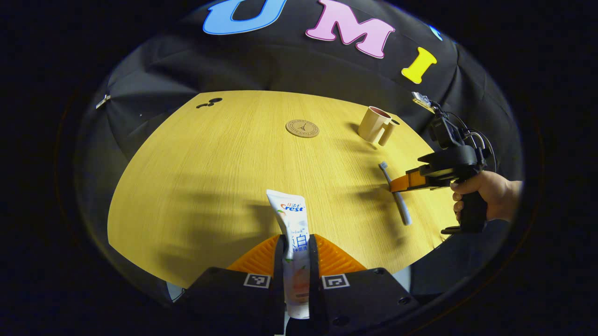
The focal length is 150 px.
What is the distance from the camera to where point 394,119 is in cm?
62.9

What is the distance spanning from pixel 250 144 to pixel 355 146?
0.274m

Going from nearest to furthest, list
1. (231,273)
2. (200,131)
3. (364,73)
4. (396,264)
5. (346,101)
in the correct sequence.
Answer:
(231,273) < (396,264) < (200,131) < (364,73) < (346,101)

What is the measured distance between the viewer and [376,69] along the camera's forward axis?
41.1cm

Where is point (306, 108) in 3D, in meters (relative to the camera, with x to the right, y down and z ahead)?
(0.026, -0.257, 0.480)

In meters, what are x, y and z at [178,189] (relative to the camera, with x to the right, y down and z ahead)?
(-0.219, 0.034, 0.206)

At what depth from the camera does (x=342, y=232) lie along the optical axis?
8.61 inches

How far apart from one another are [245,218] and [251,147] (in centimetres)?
17.5

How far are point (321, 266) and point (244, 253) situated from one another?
5.29 inches

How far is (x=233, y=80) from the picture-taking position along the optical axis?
1.472 feet

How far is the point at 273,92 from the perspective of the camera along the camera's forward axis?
0.529m

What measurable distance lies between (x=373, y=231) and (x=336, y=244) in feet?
0.257

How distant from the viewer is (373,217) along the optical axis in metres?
0.246

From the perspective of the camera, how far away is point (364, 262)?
18.3 centimetres

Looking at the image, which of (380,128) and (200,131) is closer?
(200,131)

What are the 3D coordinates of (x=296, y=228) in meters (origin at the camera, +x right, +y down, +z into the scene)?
(-0.003, 0.061, 0.134)

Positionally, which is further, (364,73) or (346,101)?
(346,101)

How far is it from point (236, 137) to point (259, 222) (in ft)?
0.747

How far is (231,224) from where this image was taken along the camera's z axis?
0.638ft

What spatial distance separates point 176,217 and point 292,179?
0.223m

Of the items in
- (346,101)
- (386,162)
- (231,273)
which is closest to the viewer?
(231,273)

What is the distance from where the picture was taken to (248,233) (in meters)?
0.192

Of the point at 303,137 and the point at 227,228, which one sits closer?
the point at 227,228
